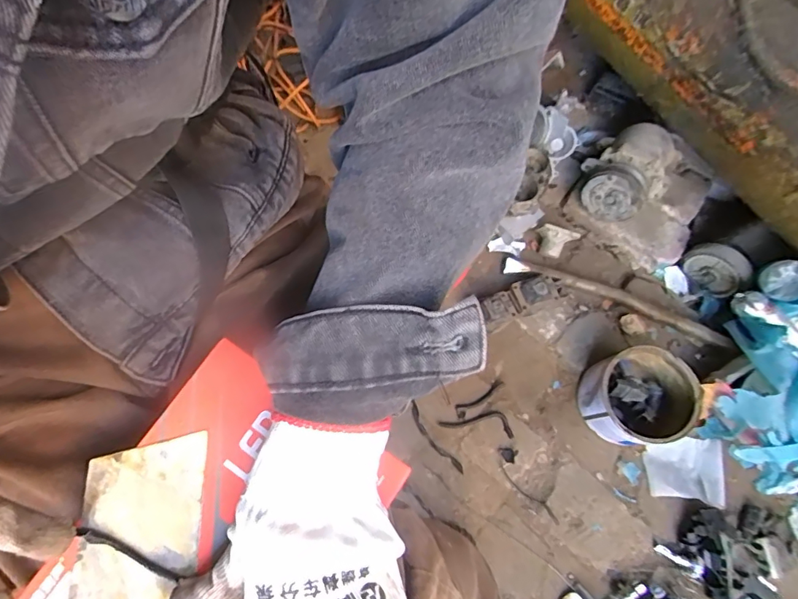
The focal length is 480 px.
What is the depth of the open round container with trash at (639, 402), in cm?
80.0
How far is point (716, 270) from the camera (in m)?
0.864
